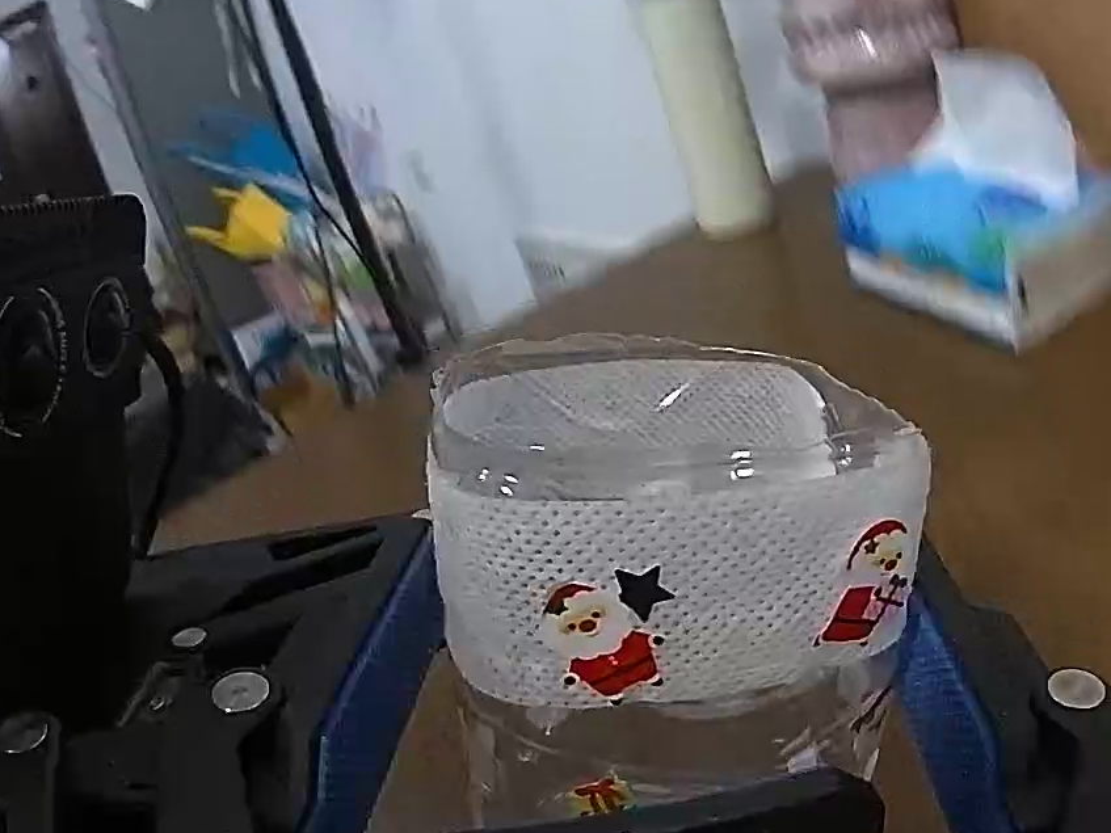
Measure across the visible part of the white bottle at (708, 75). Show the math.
Physical size ≈ 5.9 cm
Edge pixels: (660, 89), (737, 67)
Size in the image = √((737 − 660)² + (89 − 67)²) = 80 px
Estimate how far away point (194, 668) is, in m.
0.11
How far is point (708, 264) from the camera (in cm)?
56.0
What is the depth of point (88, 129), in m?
3.22
